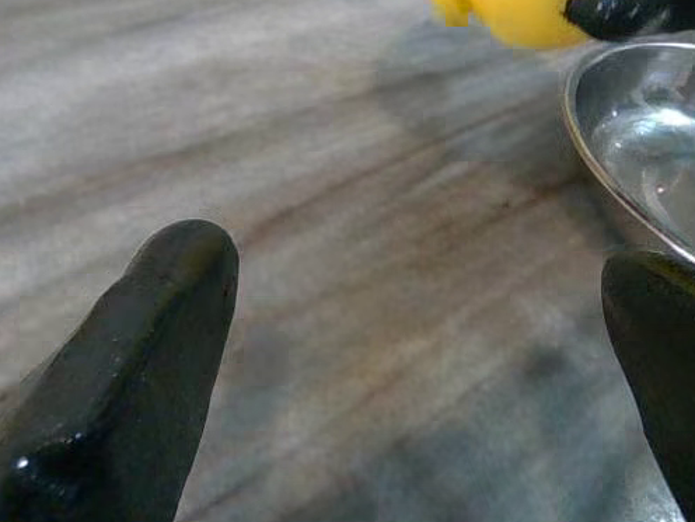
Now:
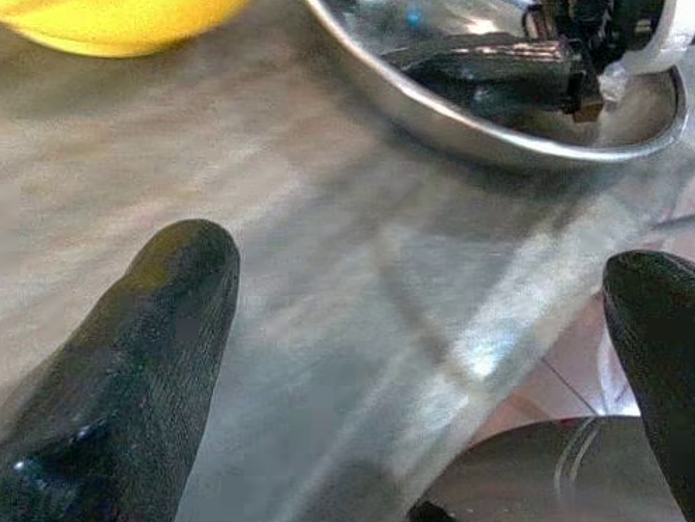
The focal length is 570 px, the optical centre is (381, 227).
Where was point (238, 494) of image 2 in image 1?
out of view
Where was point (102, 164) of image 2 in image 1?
[374, 303]
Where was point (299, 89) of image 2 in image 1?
[538, 236]
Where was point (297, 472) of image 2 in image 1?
out of view
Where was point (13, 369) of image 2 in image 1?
[307, 486]
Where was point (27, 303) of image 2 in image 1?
[317, 427]
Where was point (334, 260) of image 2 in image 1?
[576, 414]
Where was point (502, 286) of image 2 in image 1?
out of view
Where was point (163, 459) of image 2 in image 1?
on the gripper
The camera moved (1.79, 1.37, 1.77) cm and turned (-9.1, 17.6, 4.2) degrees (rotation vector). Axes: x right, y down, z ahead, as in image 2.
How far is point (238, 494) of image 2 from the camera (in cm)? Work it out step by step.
In image 1: out of view, so can't triangulate
Depth by eye ≈ 11.0 cm
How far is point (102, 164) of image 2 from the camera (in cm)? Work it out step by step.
In image 1: (374, 303)
Lens distortion: small
Corrected for the turn = (374, 303) rotated by (9.1, -17.6, -4.2) degrees = (196, 220)
Disparity in x = 196 − 102 = 94 px
Pixels from centre = 196 − 381 = -185 px
Depth = (focal length × move right − pixels from centre × move ahead) ÷ disparity = (570 × 1.79 − (-185) × 1.77) ÷ 94 = (1020.3 − (-327.45)) ÷ 94 = 1347.75 ÷ 94 = 14.3 cm
